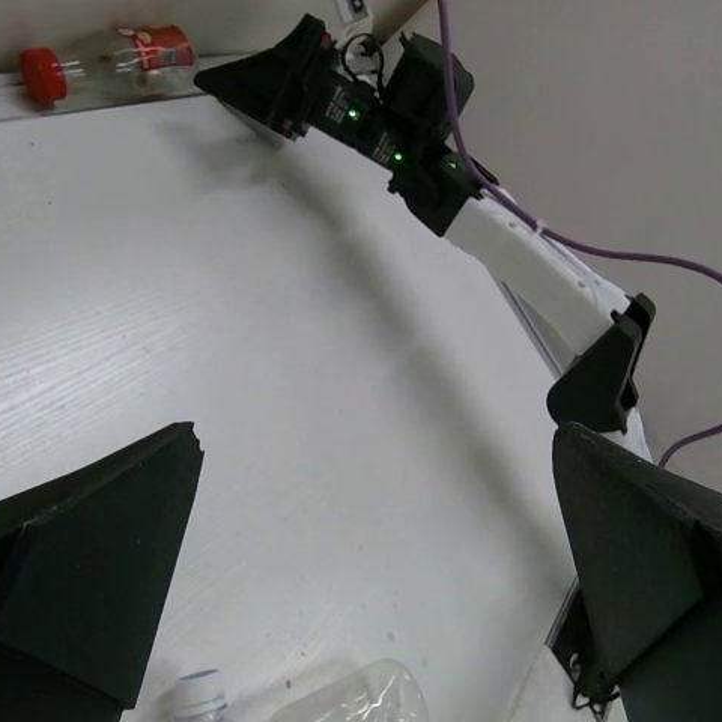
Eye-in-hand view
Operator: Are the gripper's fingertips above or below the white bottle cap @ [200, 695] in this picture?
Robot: The gripper's fingertips appear above the white bottle cap @ [200, 695] in the picture.
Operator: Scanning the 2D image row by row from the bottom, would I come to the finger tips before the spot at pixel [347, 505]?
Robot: No.
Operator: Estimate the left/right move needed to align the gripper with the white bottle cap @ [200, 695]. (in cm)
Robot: My estimate is 11.8 centimeters to the left.
